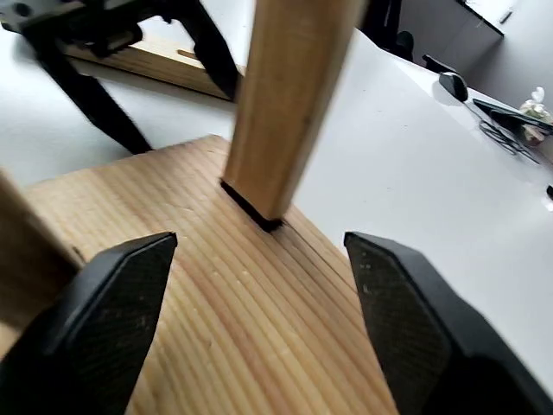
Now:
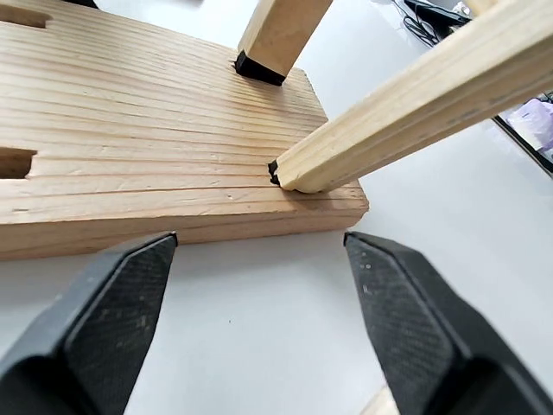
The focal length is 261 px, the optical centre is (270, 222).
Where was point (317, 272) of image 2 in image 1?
out of view
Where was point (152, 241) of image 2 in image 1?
on the gripper
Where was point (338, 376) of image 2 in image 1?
out of view
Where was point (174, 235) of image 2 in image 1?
on the gripper
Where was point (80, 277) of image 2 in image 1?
on the gripper
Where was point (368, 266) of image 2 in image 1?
on the gripper
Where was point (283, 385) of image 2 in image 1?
out of view
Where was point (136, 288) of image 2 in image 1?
on the gripper
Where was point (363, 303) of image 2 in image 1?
on the gripper
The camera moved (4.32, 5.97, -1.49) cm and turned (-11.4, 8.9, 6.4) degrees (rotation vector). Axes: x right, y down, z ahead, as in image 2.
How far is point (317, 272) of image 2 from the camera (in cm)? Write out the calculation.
Match in image 1: out of view, so can't triangulate
Depth by eye ≈ 15.4 cm
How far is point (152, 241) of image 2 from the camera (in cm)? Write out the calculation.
Match in image 1: it moves with the camera, so can't triangulate
Depth by eye ≈ 8.3 cm
